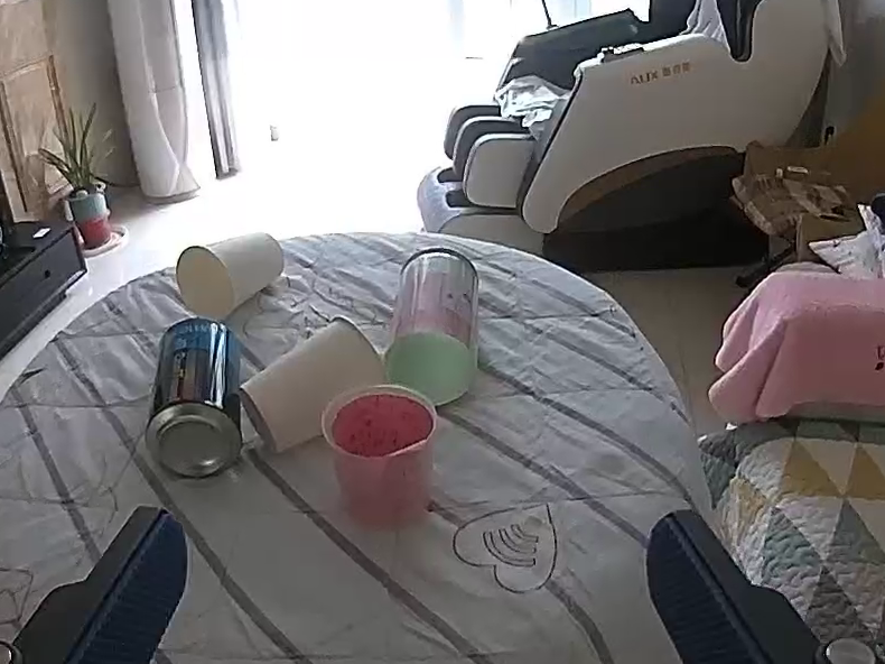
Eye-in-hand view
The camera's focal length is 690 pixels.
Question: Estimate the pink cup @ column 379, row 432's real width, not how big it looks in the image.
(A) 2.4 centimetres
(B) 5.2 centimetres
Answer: B

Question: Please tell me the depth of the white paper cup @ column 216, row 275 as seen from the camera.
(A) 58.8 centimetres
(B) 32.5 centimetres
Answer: A

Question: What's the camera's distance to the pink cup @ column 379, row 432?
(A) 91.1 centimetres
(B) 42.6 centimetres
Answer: B

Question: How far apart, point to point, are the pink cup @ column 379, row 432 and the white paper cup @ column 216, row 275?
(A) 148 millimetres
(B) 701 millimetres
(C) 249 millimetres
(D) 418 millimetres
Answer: C

